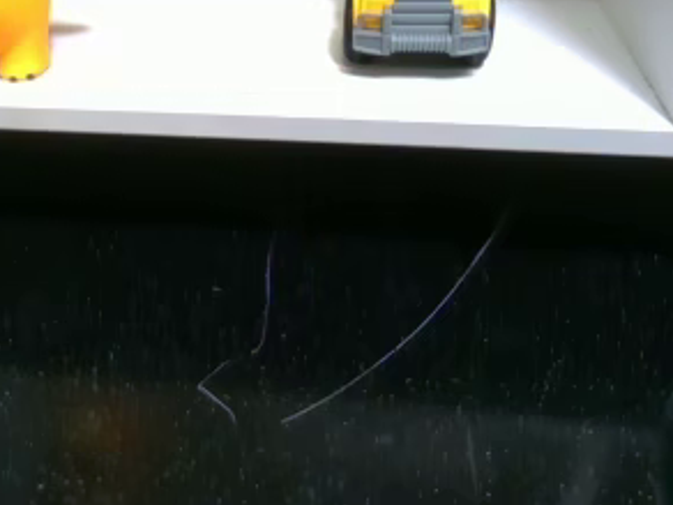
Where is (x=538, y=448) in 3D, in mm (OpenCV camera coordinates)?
(74, 72, 292)

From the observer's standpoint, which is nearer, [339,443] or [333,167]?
[339,443]

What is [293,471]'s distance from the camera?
0.914 feet

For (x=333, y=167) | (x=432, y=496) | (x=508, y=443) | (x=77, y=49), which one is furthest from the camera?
(x=333, y=167)

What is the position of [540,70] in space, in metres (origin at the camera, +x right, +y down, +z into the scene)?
(0.088, -0.080, 0.332)

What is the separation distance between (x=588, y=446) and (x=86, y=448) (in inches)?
7.44

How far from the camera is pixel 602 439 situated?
11.71 inches

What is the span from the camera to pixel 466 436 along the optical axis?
0.970ft

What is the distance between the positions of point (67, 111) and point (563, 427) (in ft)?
0.77

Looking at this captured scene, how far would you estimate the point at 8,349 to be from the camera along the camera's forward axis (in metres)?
0.32

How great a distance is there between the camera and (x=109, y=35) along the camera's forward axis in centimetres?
36.3

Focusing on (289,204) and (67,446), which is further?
(289,204)

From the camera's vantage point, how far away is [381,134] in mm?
300

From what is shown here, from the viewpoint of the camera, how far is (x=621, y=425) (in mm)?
303

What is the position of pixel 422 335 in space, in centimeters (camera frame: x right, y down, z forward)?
(3.7, 3.6, 33.8)

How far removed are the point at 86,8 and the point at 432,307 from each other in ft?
0.80

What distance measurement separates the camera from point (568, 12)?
388 mm

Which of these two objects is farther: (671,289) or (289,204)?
(289,204)

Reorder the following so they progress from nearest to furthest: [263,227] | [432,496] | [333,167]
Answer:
[432,496] < [263,227] < [333,167]

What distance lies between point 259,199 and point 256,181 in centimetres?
1.9

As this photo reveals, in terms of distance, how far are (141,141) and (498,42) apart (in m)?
0.23

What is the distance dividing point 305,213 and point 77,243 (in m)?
0.12

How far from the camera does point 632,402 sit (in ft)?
1.02
